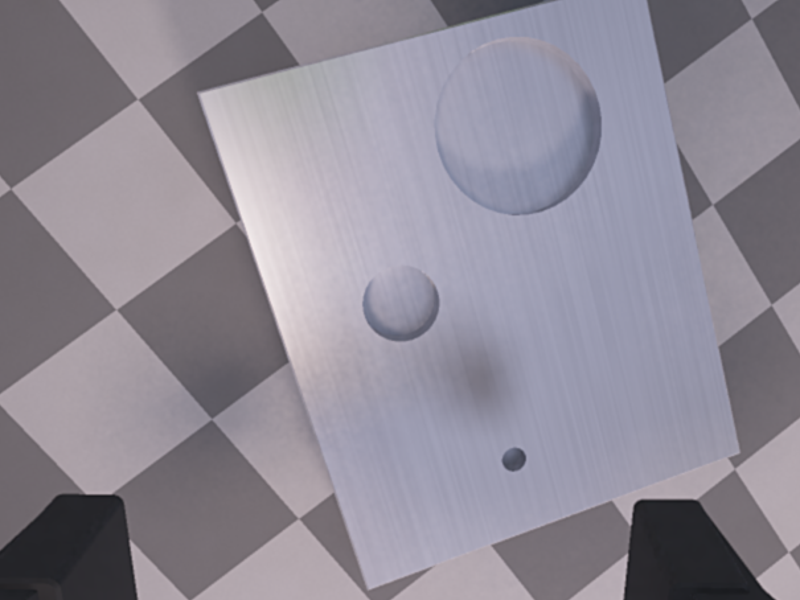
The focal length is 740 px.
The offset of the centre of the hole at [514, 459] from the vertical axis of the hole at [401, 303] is 4.7 cm.
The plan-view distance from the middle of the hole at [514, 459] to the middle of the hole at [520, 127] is 7.7 cm.
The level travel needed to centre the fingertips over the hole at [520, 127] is 8.1 cm.
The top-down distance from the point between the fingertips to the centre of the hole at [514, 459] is 3.7 cm.
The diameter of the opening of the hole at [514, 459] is 0.6 cm.
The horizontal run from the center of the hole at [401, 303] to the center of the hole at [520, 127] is 4.7 cm.
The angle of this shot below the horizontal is 79°.
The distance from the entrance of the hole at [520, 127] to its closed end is 0.5 cm.
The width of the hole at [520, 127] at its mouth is 3.8 cm.
